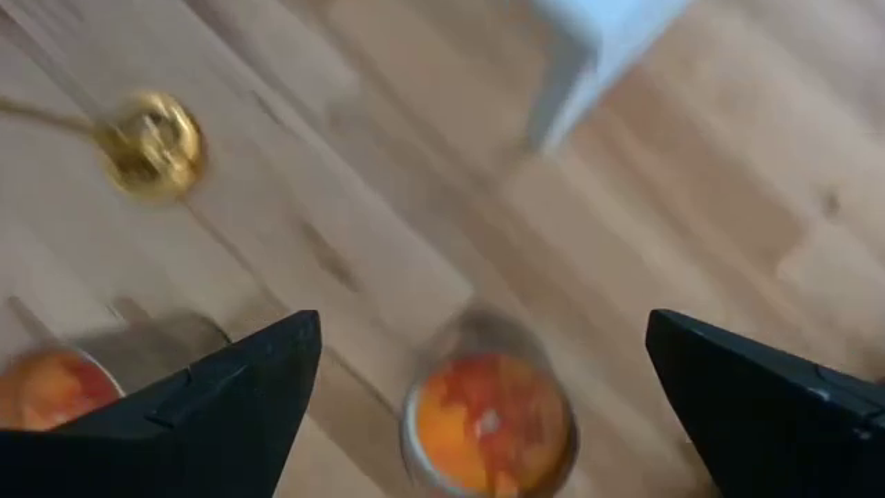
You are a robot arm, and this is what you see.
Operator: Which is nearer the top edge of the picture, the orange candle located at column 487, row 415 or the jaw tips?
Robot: the jaw tips
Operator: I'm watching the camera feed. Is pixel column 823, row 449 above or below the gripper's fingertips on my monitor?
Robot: below
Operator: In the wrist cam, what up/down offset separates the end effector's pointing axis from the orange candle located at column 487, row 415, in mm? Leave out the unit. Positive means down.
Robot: +87
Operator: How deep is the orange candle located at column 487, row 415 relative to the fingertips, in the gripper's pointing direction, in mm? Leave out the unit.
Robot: 69
